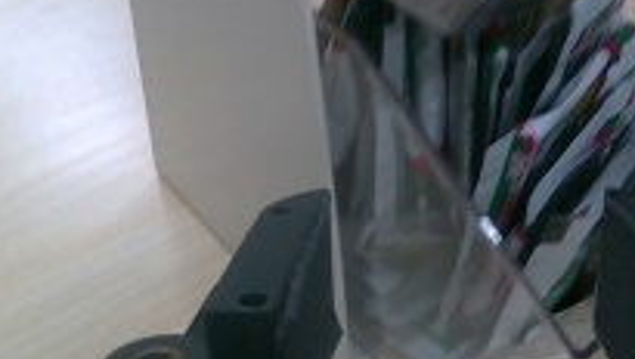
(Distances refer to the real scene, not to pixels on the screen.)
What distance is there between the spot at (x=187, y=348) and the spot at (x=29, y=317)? Straight line: 18.9 centimetres.
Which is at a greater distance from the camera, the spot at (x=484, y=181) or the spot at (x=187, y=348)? The more distant is the spot at (x=484, y=181).
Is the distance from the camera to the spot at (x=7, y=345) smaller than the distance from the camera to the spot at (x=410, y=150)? no
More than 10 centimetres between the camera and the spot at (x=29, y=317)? yes
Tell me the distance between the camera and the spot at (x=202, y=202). About 26.3 centimetres.
